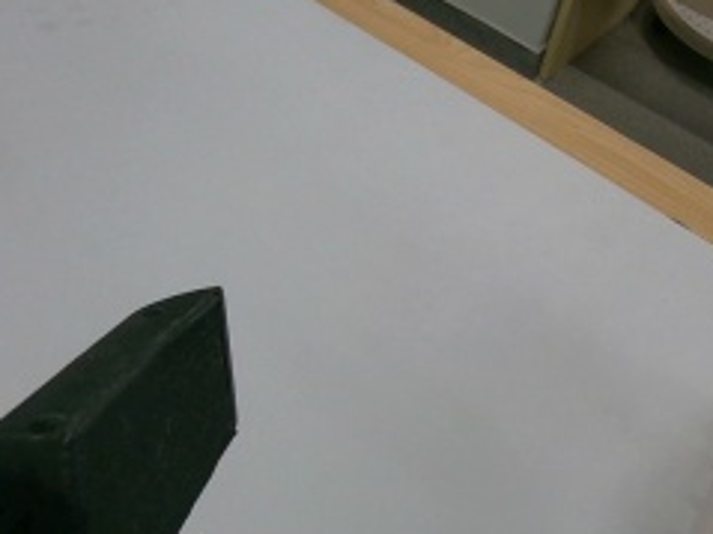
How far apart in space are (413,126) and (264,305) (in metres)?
0.182

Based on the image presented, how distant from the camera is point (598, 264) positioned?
1.264 feet

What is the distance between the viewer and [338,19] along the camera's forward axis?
53.4cm

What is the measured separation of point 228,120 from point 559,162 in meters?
0.226

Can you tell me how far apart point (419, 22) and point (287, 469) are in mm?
430

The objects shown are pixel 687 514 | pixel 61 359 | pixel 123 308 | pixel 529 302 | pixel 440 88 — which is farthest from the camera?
pixel 440 88

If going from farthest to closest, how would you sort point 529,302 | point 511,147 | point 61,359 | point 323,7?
point 323,7 → point 511,147 → point 529,302 → point 61,359

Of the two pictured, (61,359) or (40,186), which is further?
(40,186)

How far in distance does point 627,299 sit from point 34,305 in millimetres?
317

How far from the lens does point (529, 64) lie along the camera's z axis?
156.1cm

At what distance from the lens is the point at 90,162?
1.326 feet

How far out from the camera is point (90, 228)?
14.65 inches

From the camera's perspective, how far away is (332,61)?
0.494 meters

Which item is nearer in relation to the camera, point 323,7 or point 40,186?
point 40,186

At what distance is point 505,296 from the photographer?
363 mm

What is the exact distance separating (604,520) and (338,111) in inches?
12.22

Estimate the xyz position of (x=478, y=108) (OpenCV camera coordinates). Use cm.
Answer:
(9.2, -11.8, 47.5)

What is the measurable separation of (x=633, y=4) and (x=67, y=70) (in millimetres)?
1817

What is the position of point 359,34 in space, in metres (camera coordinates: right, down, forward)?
(0.004, -0.185, 0.522)

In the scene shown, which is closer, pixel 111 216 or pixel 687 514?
pixel 687 514

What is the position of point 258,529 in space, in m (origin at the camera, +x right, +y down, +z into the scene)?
(-0.040, 0.109, 0.275)

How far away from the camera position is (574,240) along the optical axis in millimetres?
396

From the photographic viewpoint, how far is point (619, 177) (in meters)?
0.470
